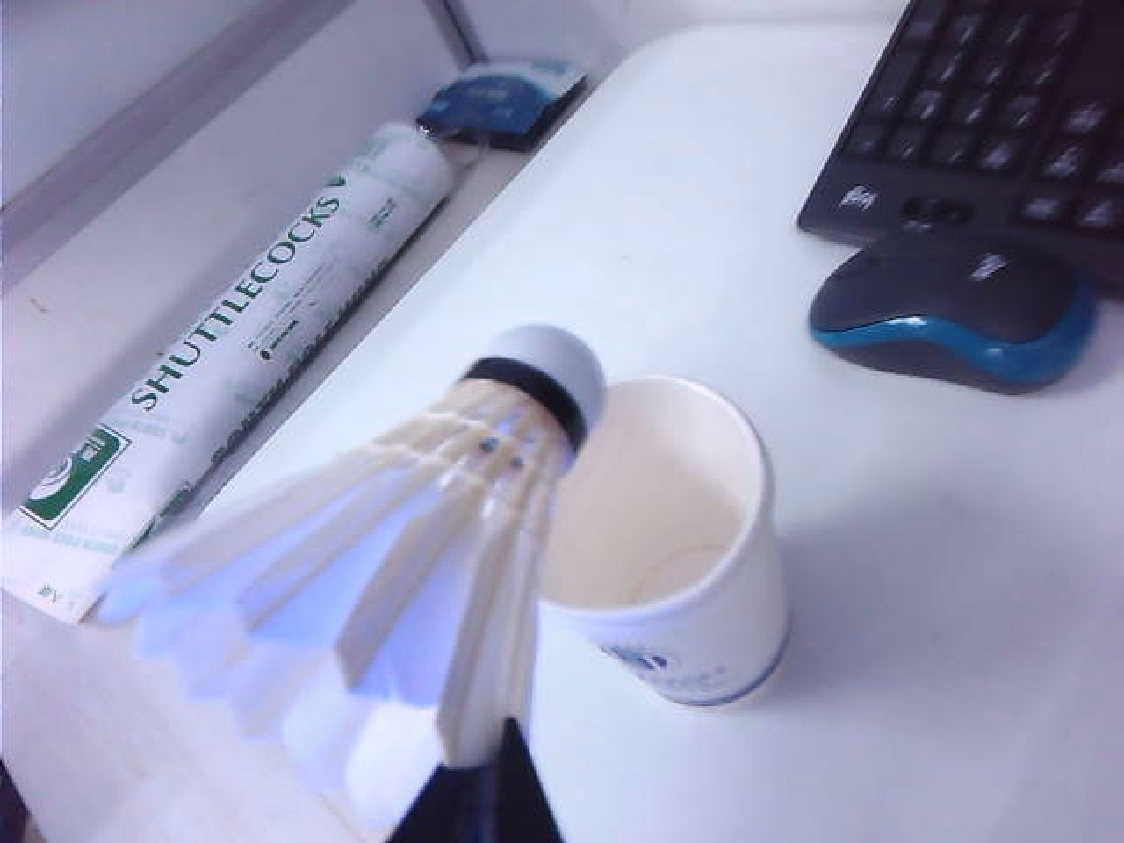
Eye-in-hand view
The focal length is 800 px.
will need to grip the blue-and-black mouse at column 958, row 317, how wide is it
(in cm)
Around 5.2 centimetres across.
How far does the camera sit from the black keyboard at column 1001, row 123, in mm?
The black keyboard at column 1001, row 123 sits about 315 millimetres away.
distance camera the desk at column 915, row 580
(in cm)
It's roughly 25.1 centimetres from the lens.
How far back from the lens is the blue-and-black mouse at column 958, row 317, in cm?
It's 26.7 centimetres away.
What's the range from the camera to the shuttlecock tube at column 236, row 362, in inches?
Depth: 19.6 inches.
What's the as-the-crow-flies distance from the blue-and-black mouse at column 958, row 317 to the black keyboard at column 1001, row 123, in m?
Roughly 0.103 metres.
